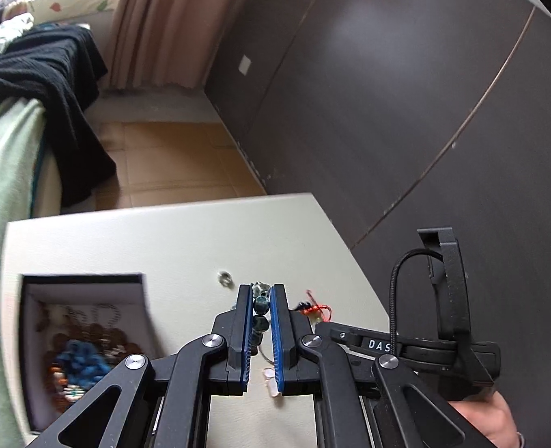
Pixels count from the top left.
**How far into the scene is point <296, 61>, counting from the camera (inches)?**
Maybe 32.2 inches.

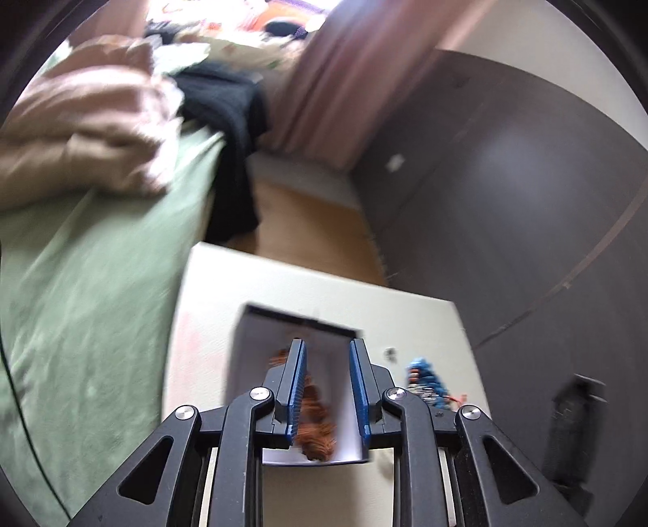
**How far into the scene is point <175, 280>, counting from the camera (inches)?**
Maybe 9.1 inches.

